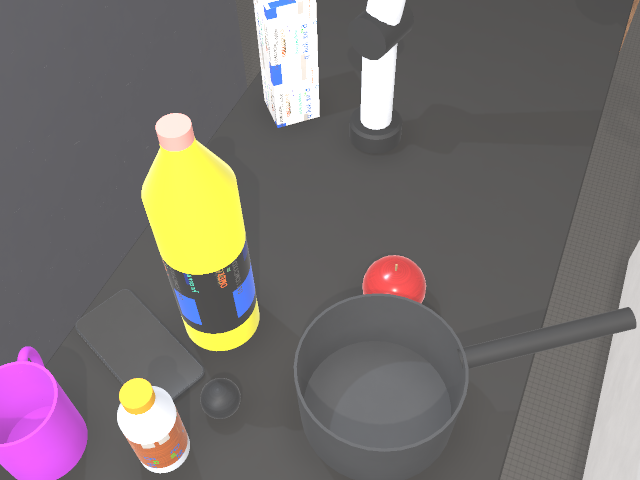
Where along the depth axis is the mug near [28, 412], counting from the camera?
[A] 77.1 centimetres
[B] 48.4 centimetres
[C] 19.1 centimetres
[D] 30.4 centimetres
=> [A] 77.1 centimetres
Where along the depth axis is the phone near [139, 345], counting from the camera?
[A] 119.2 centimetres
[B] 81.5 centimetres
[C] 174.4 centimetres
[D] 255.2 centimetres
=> [B] 81.5 centimetres
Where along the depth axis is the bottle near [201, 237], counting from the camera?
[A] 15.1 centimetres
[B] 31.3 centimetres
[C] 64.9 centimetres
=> [C] 64.9 centimetres
